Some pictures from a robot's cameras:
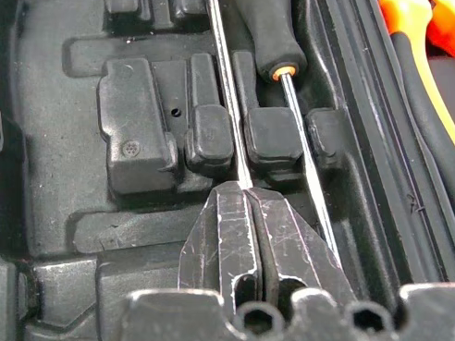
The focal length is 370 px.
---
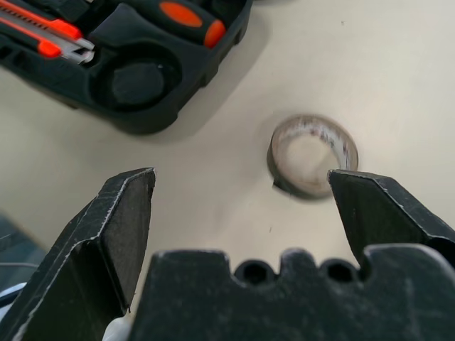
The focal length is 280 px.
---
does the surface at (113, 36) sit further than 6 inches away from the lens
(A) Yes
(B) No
A
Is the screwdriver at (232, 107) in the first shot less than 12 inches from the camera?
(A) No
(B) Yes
B
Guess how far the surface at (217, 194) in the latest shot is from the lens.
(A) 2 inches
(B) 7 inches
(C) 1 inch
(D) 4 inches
B
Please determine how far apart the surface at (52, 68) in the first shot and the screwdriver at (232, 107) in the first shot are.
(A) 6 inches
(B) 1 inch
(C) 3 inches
C
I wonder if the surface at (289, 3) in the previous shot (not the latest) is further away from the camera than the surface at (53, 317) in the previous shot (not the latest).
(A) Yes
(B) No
A
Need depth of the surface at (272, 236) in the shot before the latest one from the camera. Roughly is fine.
3 inches
